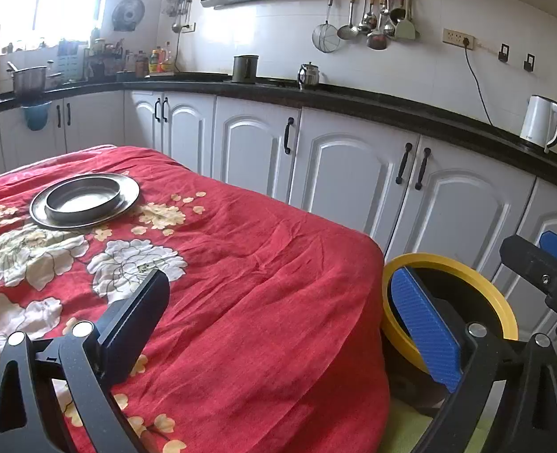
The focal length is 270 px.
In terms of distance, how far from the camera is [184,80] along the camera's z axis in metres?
1.123

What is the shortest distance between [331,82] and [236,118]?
0.616 m

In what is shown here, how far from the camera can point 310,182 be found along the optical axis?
3.057 feet

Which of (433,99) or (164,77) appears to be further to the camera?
(164,77)

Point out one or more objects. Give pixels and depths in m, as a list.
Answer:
- red flowered tablecloth [260, 272]: 0.306 m
- shallow metal bowl [84, 200]: 0.366 m

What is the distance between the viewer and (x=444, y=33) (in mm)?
849

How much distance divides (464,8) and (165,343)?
154.5 centimetres

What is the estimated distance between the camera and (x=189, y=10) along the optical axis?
151.5 centimetres

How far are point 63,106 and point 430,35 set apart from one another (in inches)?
76.19

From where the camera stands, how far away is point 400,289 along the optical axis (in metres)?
0.107

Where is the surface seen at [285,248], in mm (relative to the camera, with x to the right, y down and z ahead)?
(9, 28, 350)

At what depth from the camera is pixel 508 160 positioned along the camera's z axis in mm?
537

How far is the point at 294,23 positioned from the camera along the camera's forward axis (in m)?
1.207

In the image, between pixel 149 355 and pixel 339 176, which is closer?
pixel 149 355

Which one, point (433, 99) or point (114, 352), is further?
point (433, 99)

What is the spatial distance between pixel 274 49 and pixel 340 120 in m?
0.912

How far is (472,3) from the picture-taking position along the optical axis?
69.1 centimetres

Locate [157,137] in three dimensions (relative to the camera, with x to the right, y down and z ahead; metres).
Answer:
(-0.653, -0.469, 1.313)
